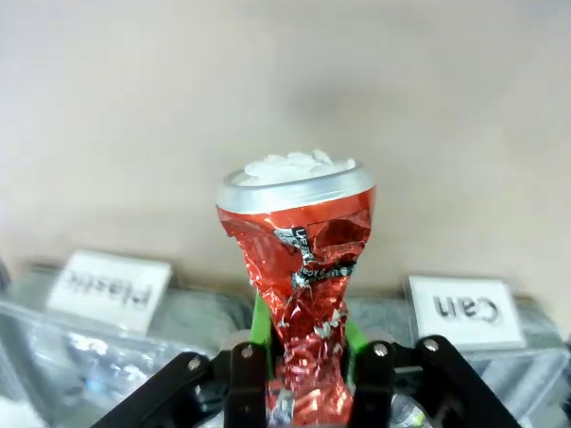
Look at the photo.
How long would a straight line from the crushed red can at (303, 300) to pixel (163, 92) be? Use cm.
21.1
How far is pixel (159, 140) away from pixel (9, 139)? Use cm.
17.7
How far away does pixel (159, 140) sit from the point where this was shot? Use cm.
26.1
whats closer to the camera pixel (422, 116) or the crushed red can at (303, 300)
crushed red can at (303, 300)
